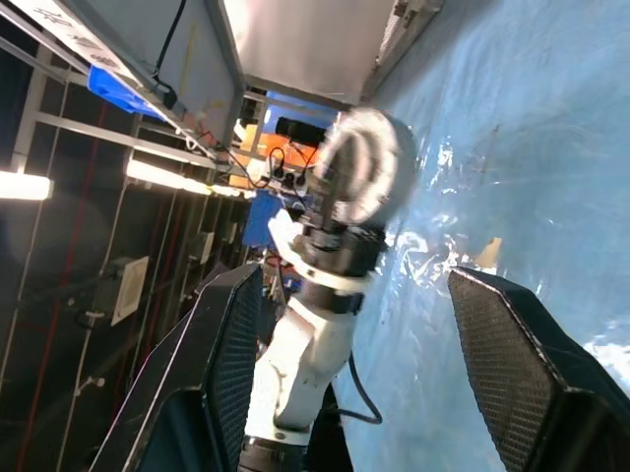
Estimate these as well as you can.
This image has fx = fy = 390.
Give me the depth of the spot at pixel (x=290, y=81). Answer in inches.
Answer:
42.3 in.
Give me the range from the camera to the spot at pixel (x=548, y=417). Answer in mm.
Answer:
62 mm.
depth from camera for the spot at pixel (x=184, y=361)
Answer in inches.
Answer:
2.6 in.
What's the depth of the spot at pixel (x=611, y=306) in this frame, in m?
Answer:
0.180 m.
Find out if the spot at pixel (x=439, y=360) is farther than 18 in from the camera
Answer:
No.
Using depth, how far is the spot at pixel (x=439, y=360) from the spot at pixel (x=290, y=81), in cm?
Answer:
94.2 cm.
